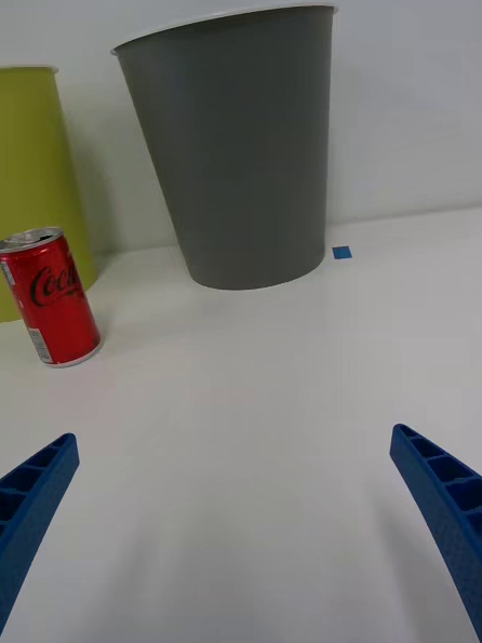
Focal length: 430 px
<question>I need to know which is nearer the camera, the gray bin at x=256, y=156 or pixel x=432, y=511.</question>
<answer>In the depth comparison of the gray bin at x=256, y=156 and pixel x=432, y=511, the closer one is pixel x=432, y=511.</answer>
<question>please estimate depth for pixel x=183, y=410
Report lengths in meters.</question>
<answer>Looking through the camera, pixel x=183, y=410 is about 0.281 m away.</answer>
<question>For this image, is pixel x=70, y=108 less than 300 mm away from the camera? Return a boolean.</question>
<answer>false</answer>
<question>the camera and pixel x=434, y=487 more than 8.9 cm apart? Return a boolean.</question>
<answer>true</answer>
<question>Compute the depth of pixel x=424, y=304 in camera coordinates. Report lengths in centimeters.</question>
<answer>The estimated depth of pixel x=424, y=304 from the camera is 35.7 cm.</answer>
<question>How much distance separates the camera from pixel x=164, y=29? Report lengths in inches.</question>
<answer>Pixel x=164, y=29 appears at a camera distance of 12.4 in.</answer>
